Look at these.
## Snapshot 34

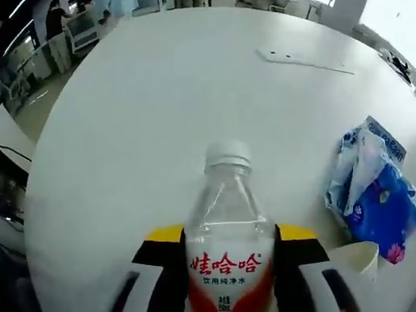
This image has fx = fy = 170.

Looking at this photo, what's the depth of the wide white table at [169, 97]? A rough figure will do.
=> approximately 214 mm
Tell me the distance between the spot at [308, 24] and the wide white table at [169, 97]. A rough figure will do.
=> approximately 812 mm
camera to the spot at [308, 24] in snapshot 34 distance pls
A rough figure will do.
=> approximately 513 mm
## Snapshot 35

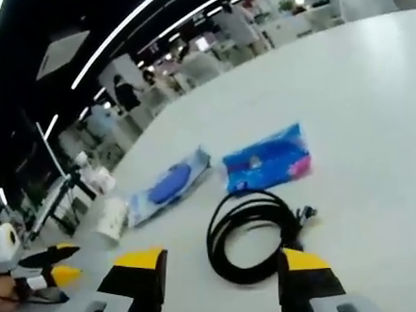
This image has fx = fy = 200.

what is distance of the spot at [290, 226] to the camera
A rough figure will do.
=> approximately 178 mm
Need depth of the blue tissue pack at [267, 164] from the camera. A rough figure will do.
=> approximately 278 mm
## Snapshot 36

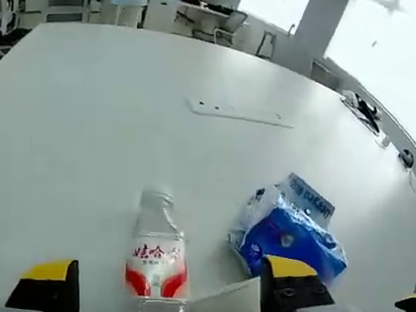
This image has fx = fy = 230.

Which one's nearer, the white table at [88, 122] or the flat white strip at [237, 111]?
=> the white table
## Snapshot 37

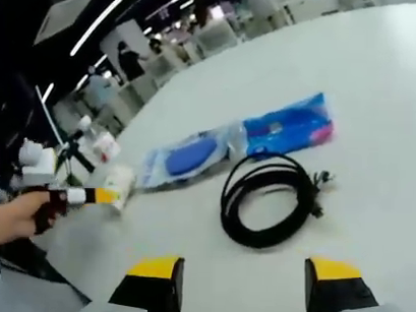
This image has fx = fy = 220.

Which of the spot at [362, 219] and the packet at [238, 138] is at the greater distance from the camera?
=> the packet at [238, 138]
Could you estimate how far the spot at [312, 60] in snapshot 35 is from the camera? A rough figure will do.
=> approximately 506 mm
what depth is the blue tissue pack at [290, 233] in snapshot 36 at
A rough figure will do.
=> approximately 217 mm
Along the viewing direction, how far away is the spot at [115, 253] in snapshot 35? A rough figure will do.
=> approximately 340 mm
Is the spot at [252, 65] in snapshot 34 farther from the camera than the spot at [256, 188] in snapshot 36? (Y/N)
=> N
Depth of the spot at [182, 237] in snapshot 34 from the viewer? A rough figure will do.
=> approximately 92 mm
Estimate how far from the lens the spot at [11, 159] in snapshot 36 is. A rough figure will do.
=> approximately 201 mm
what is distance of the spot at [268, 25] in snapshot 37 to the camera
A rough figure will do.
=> approximately 2374 mm
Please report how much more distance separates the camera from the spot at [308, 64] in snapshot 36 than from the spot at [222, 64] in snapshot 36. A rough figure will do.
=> approximately 942 mm
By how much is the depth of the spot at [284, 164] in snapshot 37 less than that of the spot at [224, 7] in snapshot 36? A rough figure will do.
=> 2797 mm
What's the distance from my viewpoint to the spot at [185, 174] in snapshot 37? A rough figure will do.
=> approximately 353 mm
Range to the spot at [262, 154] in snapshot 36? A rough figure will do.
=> approximately 409 mm
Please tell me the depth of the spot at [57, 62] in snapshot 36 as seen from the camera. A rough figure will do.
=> approximately 402 mm
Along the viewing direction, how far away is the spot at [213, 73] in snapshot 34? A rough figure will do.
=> approximately 241 mm
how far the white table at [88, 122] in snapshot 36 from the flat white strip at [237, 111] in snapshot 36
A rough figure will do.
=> approximately 318 mm
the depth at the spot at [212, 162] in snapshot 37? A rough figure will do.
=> approximately 335 mm
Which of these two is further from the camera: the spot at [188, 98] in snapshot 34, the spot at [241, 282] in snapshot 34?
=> the spot at [188, 98] in snapshot 34
